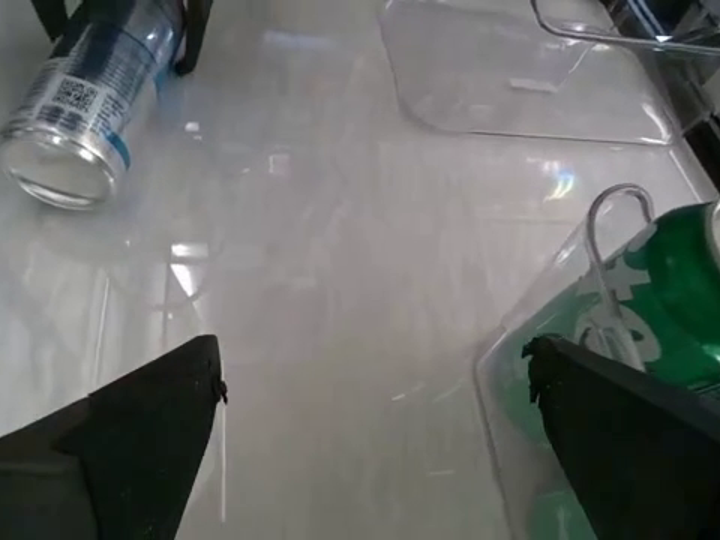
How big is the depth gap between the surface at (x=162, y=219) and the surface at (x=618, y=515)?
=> About 6.6 inches.
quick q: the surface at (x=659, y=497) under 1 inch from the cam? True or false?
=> False.
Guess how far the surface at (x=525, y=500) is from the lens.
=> About 8.5 inches.
